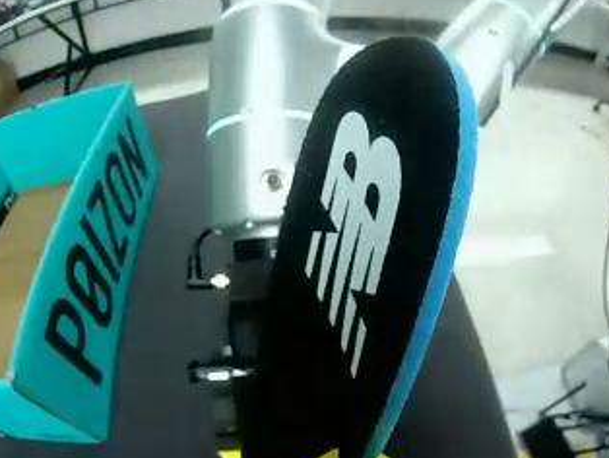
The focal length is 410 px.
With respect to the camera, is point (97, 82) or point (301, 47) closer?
point (301, 47)

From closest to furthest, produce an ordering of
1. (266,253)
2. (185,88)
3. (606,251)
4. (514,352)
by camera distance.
(266,253)
(514,352)
(606,251)
(185,88)

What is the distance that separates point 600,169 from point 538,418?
5.403 ft

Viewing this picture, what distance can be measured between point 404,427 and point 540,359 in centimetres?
106.3

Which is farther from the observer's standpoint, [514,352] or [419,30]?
[419,30]

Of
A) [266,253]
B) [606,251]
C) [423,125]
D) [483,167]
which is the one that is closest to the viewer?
[423,125]

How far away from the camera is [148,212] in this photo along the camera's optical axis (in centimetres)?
53.9

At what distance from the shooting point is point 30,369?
0.801 ft

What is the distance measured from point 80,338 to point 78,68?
316.8cm

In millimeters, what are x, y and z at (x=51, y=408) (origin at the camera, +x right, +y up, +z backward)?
(-209, -130, -259)

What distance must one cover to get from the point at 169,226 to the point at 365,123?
442mm

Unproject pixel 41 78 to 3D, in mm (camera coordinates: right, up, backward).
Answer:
(-2168, 1315, -2704)

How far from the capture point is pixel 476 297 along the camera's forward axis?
1.316m

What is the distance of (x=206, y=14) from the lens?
8.637 feet

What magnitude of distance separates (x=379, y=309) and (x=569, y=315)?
1513mm

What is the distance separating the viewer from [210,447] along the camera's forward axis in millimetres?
332

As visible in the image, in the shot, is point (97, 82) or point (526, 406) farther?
point (97, 82)

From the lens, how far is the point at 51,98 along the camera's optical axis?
2529 mm

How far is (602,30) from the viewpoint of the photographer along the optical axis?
2719 millimetres

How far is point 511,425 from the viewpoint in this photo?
91.1cm

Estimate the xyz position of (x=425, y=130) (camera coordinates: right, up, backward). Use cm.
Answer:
(2.9, 2.5, -9.5)

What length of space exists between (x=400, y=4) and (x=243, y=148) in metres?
2.994

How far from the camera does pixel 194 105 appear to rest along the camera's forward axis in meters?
0.723
